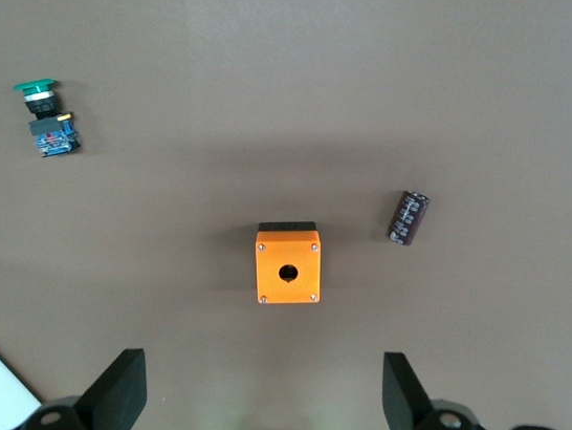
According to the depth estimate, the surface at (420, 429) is 10.2cm from the camera.
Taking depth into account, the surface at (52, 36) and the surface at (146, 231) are 23.6cm apart.
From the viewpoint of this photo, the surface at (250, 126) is 46.6cm away.
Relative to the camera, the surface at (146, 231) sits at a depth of 51.0cm.
